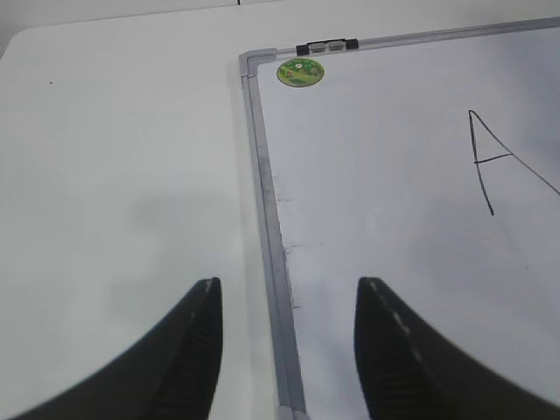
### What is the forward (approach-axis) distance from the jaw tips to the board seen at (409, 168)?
0.284 m

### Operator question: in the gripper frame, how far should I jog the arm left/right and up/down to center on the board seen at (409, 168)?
right: 0.115 m, down: 0.044 m

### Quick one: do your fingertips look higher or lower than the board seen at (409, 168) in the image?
lower

